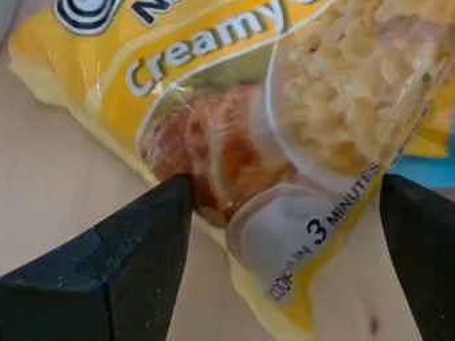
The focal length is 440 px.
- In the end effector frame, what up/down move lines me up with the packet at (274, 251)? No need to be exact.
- down by 10 mm
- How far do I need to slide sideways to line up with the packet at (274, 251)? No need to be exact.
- left by 3 mm
